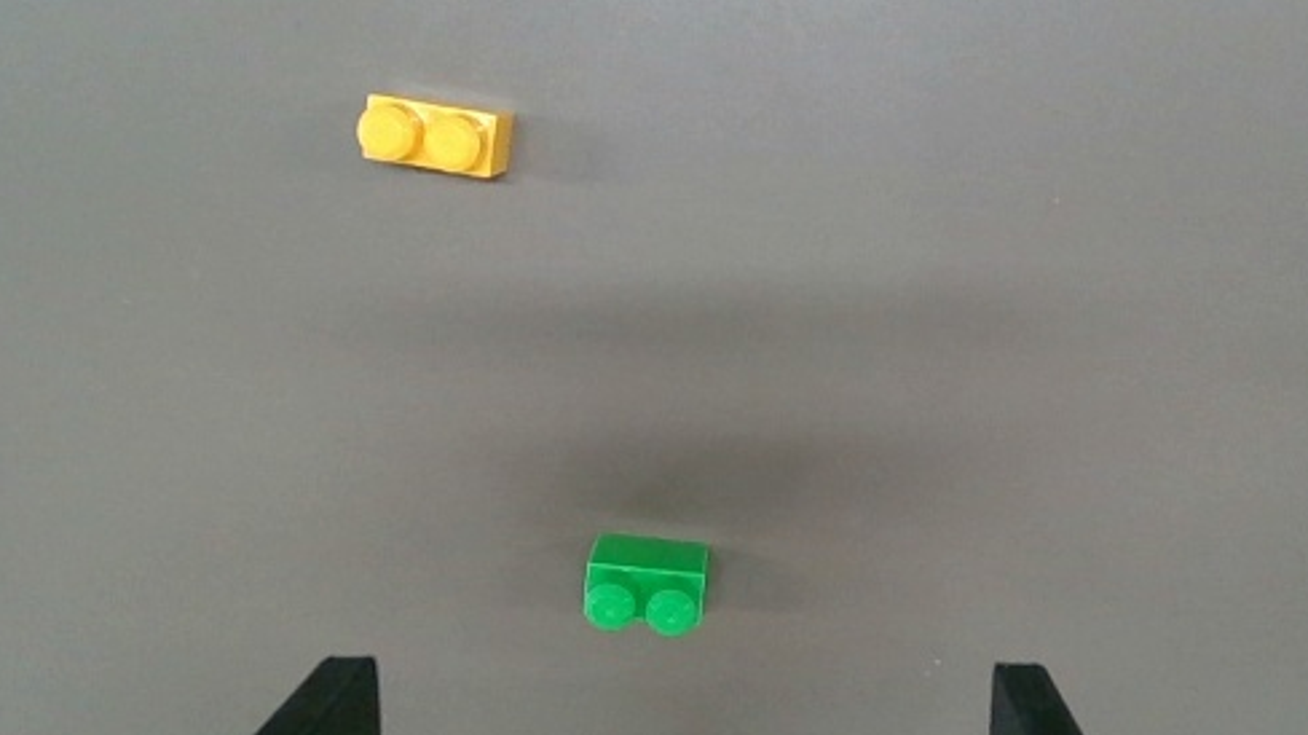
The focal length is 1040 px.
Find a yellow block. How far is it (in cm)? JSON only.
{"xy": [406, 132], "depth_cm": 49.4}
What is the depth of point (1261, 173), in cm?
54.3
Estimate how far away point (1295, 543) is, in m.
0.59
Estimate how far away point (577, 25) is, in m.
0.53
